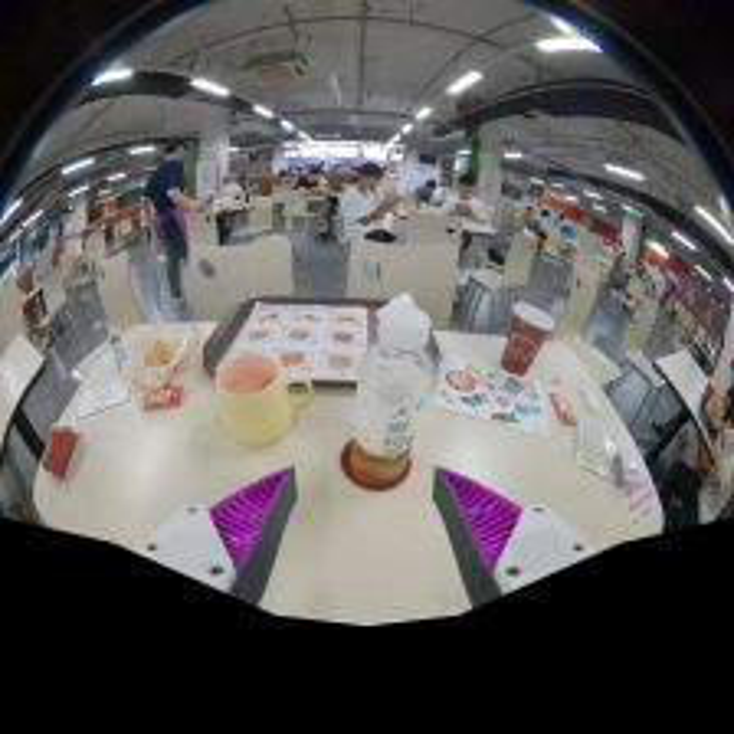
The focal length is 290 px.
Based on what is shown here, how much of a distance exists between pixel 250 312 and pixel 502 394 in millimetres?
563

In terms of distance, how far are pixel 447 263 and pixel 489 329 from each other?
174.6 centimetres

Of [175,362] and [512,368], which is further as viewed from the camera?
[512,368]

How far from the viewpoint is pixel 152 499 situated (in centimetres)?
25.3

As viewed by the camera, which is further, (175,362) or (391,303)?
(391,303)

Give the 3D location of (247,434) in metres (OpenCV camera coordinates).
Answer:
(-0.149, 0.085, 0.328)

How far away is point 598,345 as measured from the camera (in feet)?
7.95

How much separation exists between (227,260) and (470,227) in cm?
198.8

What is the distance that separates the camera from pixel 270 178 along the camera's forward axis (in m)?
4.95

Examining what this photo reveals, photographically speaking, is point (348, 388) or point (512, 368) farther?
point (512, 368)

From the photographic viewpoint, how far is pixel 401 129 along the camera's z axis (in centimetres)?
565.8

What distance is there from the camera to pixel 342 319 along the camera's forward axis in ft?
2.00

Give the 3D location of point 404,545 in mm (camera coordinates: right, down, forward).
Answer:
(40, 193, 263)

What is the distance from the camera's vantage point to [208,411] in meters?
0.39

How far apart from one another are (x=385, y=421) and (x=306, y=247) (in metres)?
4.04

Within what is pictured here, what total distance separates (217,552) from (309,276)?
9.771ft

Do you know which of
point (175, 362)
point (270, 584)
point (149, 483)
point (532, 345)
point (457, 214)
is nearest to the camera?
point (270, 584)

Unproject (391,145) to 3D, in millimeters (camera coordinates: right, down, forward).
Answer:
(655, -5982, 6039)

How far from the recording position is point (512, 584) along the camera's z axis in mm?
53

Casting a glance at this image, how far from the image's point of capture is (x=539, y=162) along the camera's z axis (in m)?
4.94

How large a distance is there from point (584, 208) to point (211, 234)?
28.206ft

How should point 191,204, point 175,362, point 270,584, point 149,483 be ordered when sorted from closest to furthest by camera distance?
point 270,584 < point 149,483 < point 175,362 < point 191,204

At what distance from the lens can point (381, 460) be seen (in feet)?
0.95
